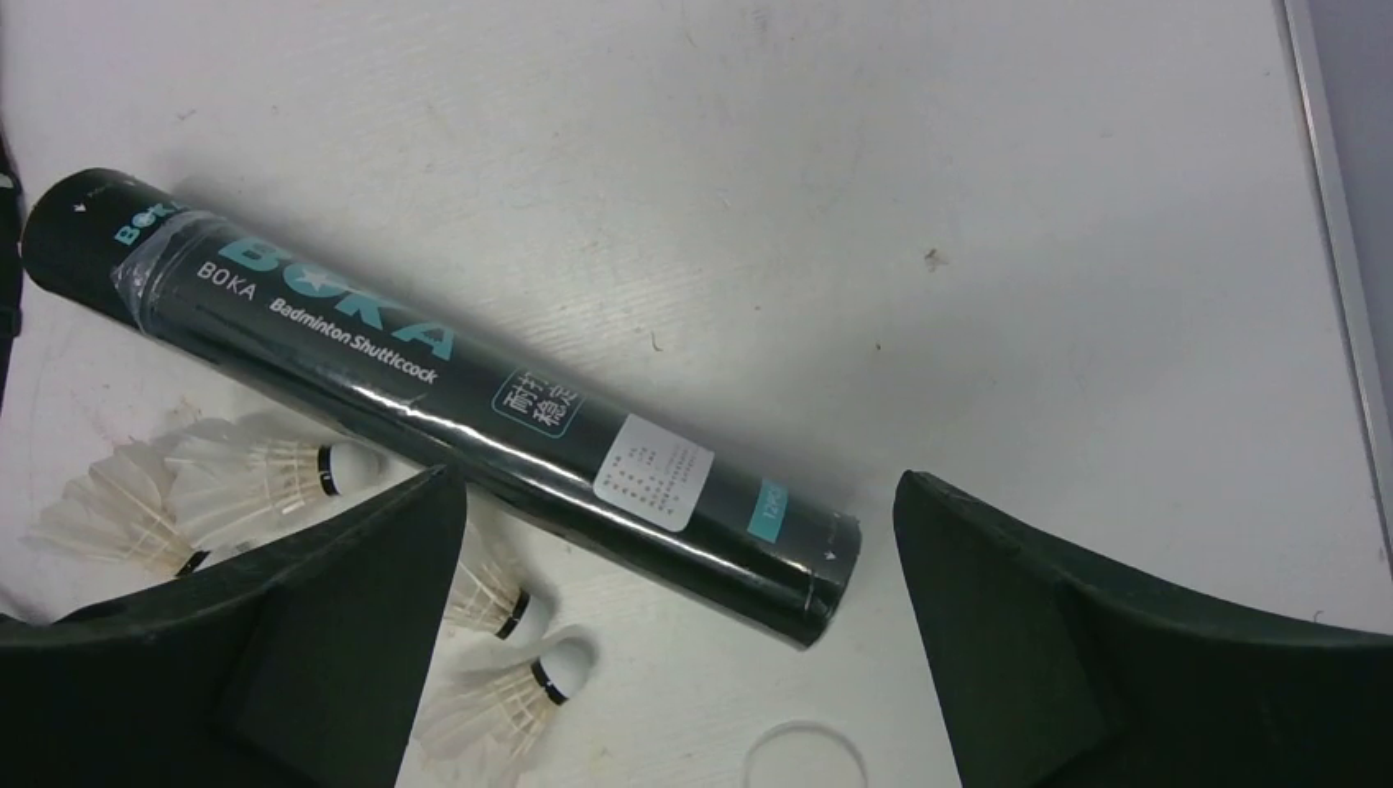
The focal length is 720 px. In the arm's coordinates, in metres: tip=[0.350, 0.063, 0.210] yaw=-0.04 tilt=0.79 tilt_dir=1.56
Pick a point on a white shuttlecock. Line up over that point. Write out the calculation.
White shuttlecock: at (485, 718)
Where the gripper would land: (695, 391)
Error right in the picture ≈ -0.102 m
Error up in the picture ≈ -0.157 m
Picture right, in the arm's axes = (cos(yaw), sin(yaw)) = (cos(-0.04), sin(-0.04)) = (0.999, -0.040)
Picture up, in the arm's axes = (-sin(yaw), cos(yaw)) = (0.040, 0.999)
Move = error right × picture right + error up × picture up = -0.102 × (0.999, -0.040) + (-0.157) × (0.040, 0.999) = (-0.108, -0.153) m
Goal = tip + move = (0.350, 0.063) + (-0.108, -0.153) = (0.242, -0.090) m
Length of the move = √((-0.108)² + (-0.153)²) = 0.187 m
Already lined up (within 0.02 m)? 0.187 ≥ 0.02, so no
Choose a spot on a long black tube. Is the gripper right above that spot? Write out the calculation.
Long black tube: at (611, 480)
Where the gripper would land: (695, 391)
Error right in the picture ≈ -0.034 m
Error up in the picture ≈ -0.032 m
Picture right, in the arm's axes = (cos(yaw), sin(yaw)) = (cos(-0.04), sin(-0.04)) = (0.999, -0.040)
Picture up, in the arm's axes = (-sin(yaw), cos(yaw)) = (0.040, 0.999)
Move = error right × picture right + error up × picture up = -0.034 × (0.999, -0.040) + (-0.032) × (0.040, 0.999) = (-0.035, -0.031) m
Goal = tip + move = (0.350, 0.063) + (-0.035, -0.031) = (0.315, 0.032) m
Length of the move = √((-0.035)² + (-0.031)²) = 0.047 m
Lined up (within 0.02 m)? 0.047 ≥ 0.02, so no
